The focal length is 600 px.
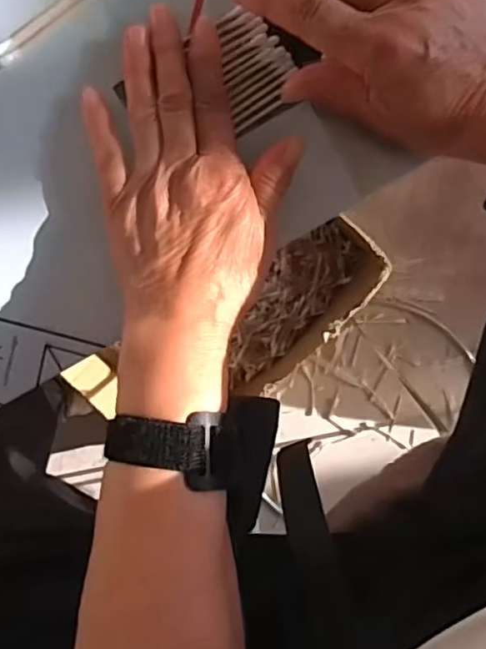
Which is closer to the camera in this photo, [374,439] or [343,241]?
[343,241]

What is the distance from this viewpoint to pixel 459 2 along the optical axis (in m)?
0.264

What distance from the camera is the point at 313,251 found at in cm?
74.0

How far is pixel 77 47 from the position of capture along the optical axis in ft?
1.022

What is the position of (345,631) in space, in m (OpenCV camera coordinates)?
(0.049, 0.146, 0.298)

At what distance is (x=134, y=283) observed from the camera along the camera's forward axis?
31.0 cm

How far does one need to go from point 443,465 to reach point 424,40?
23.6 centimetres

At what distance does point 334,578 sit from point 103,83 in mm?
291

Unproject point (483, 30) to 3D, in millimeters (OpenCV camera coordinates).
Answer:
(109, -134, 266)

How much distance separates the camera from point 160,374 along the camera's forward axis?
28.7cm

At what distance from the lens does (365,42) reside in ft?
0.849

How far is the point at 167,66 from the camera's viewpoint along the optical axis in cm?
30.3

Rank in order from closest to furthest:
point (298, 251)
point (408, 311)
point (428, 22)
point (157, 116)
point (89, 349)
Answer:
point (428, 22), point (157, 116), point (89, 349), point (298, 251), point (408, 311)

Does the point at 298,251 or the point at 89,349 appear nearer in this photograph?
the point at 89,349

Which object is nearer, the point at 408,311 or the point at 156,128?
the point at 156,128

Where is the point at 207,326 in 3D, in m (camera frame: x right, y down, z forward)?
(-0.018, 0.001, 0.296)

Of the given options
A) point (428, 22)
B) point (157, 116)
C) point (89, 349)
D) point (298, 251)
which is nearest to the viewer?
point (428, 22)

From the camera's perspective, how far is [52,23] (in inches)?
12.18

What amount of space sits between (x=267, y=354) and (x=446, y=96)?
502 millimetres

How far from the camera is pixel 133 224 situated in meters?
0.310

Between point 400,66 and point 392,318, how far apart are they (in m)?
0.576

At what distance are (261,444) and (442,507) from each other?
11.4 cm

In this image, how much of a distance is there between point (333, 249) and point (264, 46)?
44.4cm
